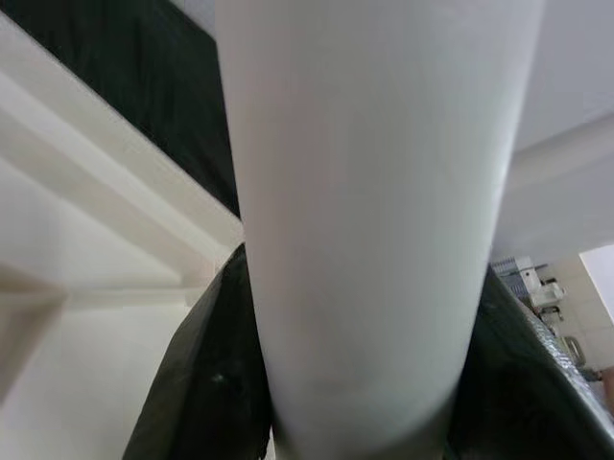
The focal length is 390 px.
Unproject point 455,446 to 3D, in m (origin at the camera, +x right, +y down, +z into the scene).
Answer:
(0.024, 0.036, 0.064)

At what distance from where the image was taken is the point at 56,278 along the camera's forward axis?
0.679 feet

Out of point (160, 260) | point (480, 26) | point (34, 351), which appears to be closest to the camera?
point (480, 26)

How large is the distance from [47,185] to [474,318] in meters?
0.24

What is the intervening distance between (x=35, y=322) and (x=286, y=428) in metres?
0.18

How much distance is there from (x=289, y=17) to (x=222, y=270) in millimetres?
43

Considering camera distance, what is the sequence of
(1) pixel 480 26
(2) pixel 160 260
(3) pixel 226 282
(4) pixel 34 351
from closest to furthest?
(1) pixel 480 26 < (3) pixel 226 282 < (4) pixel 34 351 < (2) pixel 160 260

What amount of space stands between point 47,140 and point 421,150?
0.832 ft

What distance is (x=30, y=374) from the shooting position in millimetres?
179

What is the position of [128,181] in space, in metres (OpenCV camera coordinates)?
(-0.126, -0.033, 0.268)

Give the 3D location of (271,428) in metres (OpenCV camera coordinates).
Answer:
(-0.007, 0.036, 0.069)

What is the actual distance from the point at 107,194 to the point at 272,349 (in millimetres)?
236

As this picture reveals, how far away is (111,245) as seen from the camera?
0.24 m

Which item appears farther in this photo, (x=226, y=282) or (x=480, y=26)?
(x=226, y=282)

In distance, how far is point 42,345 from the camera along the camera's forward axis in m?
0.19

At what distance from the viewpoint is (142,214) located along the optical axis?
26.6cm

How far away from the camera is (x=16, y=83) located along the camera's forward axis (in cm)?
22.7

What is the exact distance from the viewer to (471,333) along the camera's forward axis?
6.0cm

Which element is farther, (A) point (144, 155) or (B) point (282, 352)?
(A) point (144, 155)

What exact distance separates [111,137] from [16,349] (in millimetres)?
149

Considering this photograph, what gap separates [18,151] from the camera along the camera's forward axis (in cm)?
21.5

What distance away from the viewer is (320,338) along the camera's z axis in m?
0.05
